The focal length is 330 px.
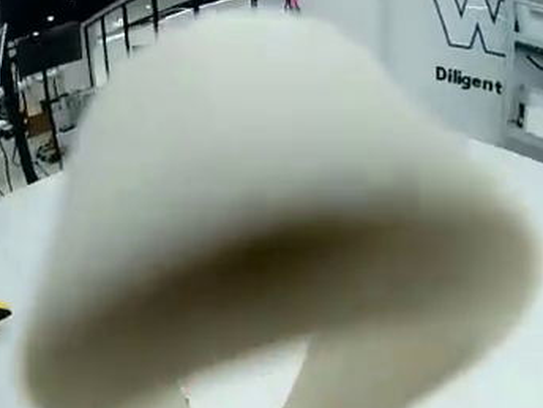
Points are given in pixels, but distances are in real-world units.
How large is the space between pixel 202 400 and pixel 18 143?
0.899 metres

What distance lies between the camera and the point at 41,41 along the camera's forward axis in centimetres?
194.8

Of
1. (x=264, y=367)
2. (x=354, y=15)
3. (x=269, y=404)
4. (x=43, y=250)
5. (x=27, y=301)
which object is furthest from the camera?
(x=354, y=15)

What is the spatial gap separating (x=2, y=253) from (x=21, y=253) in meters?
0.034

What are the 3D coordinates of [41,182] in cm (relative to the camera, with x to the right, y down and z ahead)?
(-44.1, -5.6, 53.6)

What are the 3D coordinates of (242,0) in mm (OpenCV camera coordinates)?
(-264, -2395, 3374)

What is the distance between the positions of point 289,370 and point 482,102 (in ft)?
8.402

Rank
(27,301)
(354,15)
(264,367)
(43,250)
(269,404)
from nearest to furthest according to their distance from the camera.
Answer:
(269,404)
(264,367)
(27,301)
(43,250)
(354,15)

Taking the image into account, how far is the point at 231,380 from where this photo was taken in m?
0.180

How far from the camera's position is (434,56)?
2131mm

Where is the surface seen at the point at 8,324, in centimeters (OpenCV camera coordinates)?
(-22.3, 9.6, 20.4)

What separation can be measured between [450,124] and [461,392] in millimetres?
2550

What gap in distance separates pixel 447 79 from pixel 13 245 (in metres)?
2.655

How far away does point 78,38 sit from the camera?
2054 mm

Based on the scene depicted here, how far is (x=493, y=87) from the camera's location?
6.314ft

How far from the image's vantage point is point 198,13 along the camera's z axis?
381.8cm

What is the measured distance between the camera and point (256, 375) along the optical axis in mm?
184

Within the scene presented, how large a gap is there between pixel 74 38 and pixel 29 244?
2.500 m

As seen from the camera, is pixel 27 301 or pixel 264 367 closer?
pixel 264 367

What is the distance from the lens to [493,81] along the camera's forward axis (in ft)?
6.262

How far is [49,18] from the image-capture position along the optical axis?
379.7cm

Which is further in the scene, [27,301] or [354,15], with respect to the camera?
[354,15]
